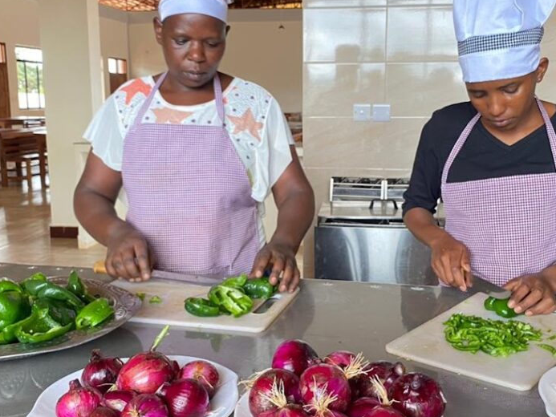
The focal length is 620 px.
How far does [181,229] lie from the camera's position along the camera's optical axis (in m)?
1.92

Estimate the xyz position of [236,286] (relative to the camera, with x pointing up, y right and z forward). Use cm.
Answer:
(-19, -10, 153)

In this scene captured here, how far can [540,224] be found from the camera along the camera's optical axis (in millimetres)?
1825

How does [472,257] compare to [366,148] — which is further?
[366,148]

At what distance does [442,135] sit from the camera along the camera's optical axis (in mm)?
1949

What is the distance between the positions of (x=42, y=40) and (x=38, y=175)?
20.7ft

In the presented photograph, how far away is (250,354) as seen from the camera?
1.26m

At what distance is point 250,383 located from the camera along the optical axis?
0.92 meters

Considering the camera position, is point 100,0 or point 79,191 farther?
point 100,0

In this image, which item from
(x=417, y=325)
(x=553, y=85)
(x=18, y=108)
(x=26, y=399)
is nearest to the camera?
(x=26, y=399)

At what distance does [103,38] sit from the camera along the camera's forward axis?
1691 cm

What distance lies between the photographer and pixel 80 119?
618 cm

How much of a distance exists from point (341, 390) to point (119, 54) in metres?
18.8

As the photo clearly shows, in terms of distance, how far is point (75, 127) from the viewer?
6.26m

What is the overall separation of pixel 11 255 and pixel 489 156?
5197 millimetres

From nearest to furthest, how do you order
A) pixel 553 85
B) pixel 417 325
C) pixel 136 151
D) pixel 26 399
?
1. pixel 26 399
2. pixel 417 325
3. pixel 136 151
4. pixel 553 85

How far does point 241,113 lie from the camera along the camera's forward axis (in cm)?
196

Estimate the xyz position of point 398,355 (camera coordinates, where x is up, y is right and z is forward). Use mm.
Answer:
(-298, 244, 1240)

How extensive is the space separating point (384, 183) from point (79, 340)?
2.45m

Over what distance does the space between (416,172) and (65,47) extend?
5010 millimetres

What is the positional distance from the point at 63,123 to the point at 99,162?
4602 mm

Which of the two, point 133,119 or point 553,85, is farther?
point 553,85

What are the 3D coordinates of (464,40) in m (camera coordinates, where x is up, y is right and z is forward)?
(0.46, 0.51, 1.66)
